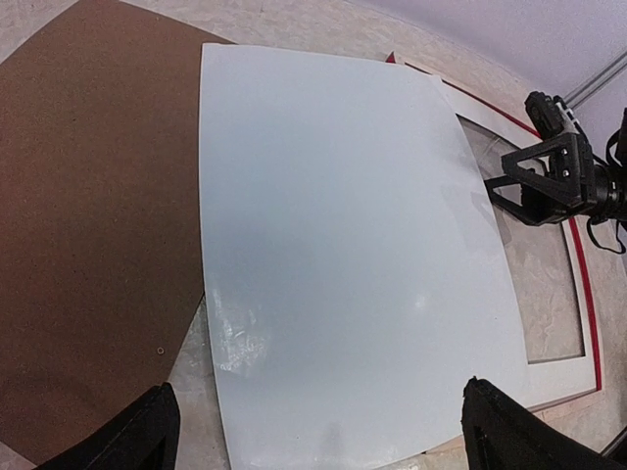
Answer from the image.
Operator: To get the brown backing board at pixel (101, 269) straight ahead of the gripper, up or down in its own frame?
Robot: down
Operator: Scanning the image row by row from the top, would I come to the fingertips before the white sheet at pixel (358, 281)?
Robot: no
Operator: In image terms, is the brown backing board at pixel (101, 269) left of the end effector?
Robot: yes
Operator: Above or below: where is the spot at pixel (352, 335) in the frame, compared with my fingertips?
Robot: above
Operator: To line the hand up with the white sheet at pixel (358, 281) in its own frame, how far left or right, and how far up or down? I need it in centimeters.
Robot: right: 3.4 centimeters / down: 6.3 centimeters
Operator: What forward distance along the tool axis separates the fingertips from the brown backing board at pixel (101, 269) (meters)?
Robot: ~0.108 meters
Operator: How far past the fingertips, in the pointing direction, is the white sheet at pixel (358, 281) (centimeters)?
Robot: ~16.3 centimeters
